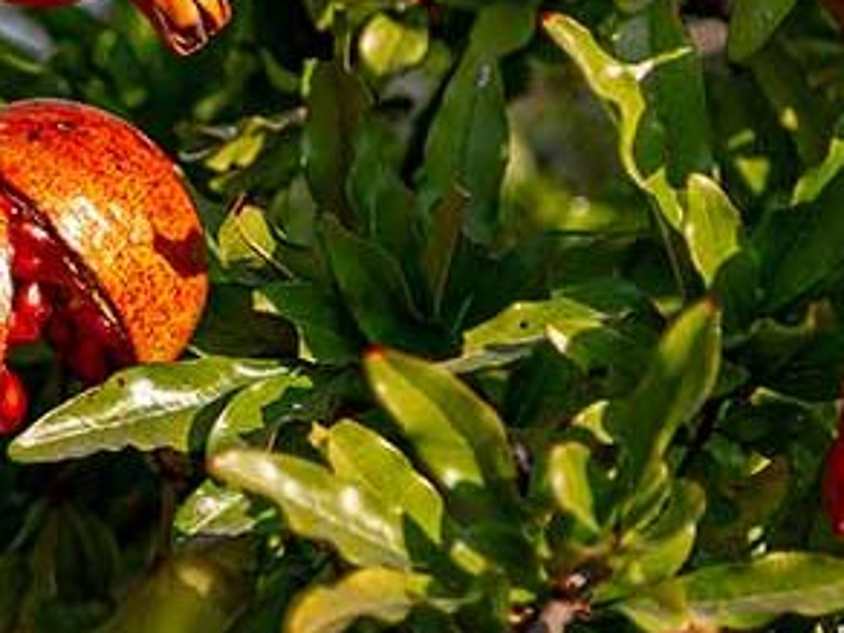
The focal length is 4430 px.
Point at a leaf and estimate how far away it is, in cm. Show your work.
Pixel: (140, 411)
Edges: (10, 452), (287, 368)
Size in the image = √((287 − 10)² + (452 − 368)²) = 289 px
Real size ≈ 5.8 cm
Distance = focal length × real size ÷ size in the image = 4430 × 5.8 ÷ 289 = 88.9 cm
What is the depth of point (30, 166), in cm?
88.0
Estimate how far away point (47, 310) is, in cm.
90.8
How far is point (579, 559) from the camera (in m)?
0.803
